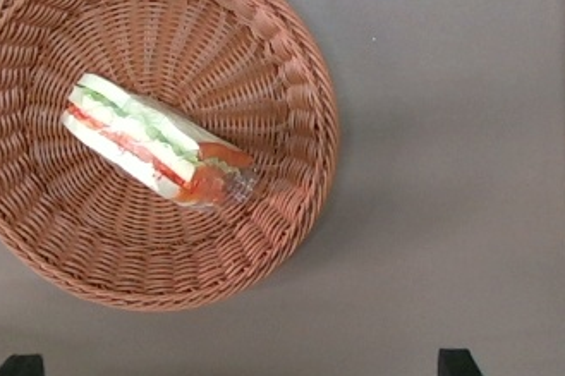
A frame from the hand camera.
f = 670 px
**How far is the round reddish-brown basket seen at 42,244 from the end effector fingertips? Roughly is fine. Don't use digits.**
forty-two centimetres

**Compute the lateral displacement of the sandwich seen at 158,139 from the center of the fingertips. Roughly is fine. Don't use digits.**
left seven centimetres

